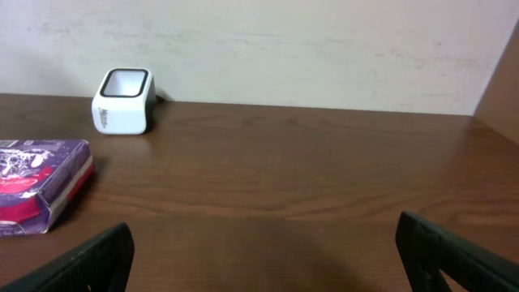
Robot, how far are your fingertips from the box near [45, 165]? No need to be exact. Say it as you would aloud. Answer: Thirty-one centimetres
